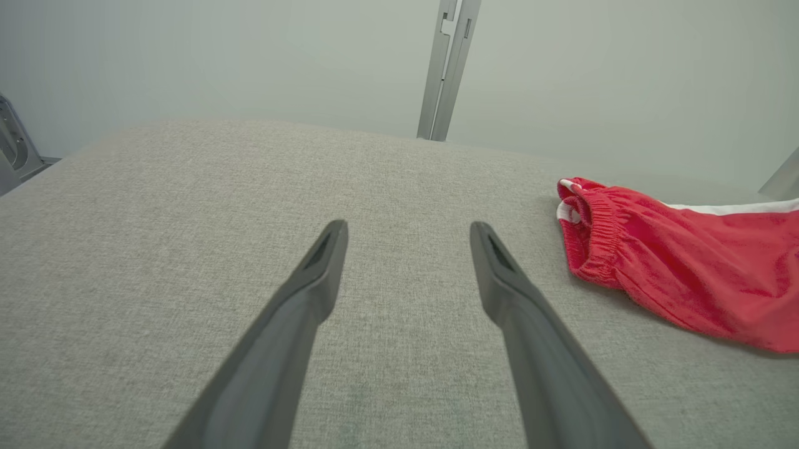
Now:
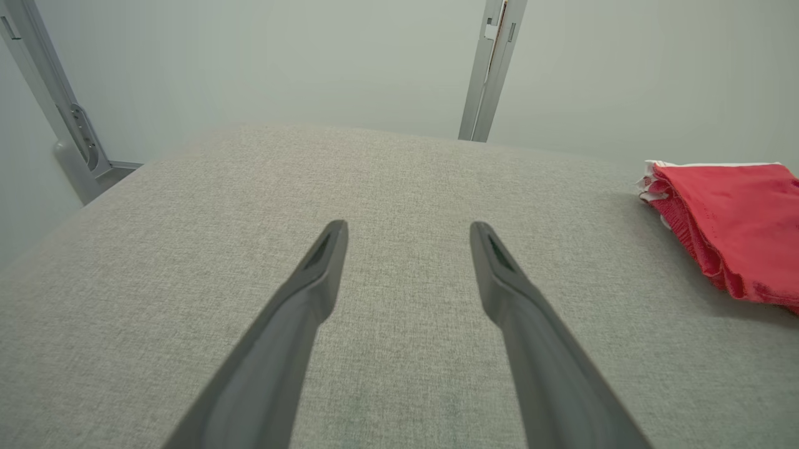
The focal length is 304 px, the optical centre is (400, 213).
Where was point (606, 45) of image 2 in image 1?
[559, 45]
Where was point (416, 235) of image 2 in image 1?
hidden
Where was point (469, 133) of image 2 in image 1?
[428, 130]
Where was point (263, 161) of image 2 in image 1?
[183, 159]
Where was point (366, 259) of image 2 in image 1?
[279, 272]
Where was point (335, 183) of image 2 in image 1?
[260, 185]
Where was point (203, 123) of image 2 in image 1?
[143, 115]
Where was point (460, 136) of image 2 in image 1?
[419, 133]
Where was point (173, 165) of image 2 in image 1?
[81, 164]
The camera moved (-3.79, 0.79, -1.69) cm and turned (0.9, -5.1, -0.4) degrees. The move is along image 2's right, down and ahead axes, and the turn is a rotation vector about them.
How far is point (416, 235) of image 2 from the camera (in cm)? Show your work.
Match in image 1: hidden, so can't triangulate
Estimated depth: about 25.1 cm
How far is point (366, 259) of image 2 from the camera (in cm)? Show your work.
Match in image 1: (279, 272)
Lens distortion: small
With the camera's turn undone = (279, 272) rotated by (-0.9, 5.1, 0.4) degrees = (309, 274)
Disparity in x = 309 - 366 = -57 px
Pixels from centre = 309 - 400 = -91 px
Depth = (focal length * move right - pixels from centre * move ahead) / disparity = (304 * (-3.79) - (-91) * (-1.69)) / (-57) = (-1152.16 - 153.79) / (-57) = -1305.95 / (-57) = 22.9 cm
